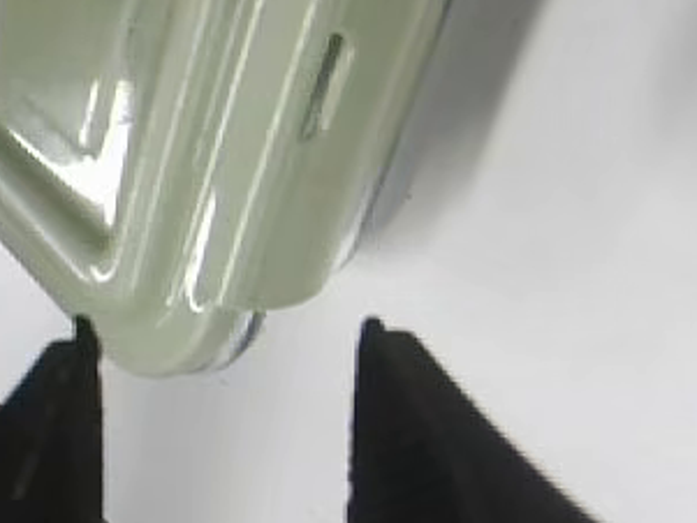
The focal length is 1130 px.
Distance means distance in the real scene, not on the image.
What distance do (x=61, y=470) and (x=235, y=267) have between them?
0.092 m

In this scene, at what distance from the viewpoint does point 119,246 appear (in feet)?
0.638

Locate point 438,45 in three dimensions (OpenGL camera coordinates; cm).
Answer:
(1.7, 4.2, -21.9)

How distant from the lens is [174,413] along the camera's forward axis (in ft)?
0.977

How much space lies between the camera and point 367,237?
0.792ft

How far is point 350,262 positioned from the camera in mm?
246

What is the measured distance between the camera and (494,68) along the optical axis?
212 millimetres

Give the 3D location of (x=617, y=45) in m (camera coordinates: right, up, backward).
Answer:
(0.045, 0.037, -0.195)

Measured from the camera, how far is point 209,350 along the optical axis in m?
0.198

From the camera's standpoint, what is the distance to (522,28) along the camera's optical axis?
20.7 centimetres

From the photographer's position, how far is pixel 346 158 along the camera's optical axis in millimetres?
185

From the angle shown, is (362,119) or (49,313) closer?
(362,119)

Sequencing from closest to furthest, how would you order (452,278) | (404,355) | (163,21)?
(404,355), (163,21), (452,278)

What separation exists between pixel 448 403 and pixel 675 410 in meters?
0.110

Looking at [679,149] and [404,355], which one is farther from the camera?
[679,149]

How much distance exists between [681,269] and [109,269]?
96 millimetres

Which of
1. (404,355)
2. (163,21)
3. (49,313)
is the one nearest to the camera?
(404,355)

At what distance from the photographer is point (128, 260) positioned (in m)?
0.194

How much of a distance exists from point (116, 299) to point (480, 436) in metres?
0.114

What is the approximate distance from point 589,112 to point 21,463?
13.7cm

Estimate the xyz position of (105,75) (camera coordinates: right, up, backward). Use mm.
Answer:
(-42, 32, -190)

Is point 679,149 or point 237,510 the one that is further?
point 237,510

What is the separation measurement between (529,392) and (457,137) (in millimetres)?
50
